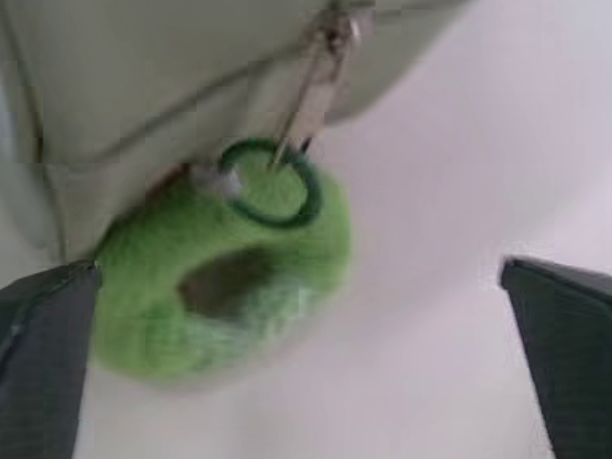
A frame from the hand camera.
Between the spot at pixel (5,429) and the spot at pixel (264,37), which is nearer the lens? That's the spot at pixel (5,429).
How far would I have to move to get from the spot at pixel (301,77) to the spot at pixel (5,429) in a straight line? Straight line: 8.7 cm.
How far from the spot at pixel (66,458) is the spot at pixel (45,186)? ~5.0 cm
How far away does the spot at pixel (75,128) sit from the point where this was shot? It's roughly 9.6 cm from the lens.
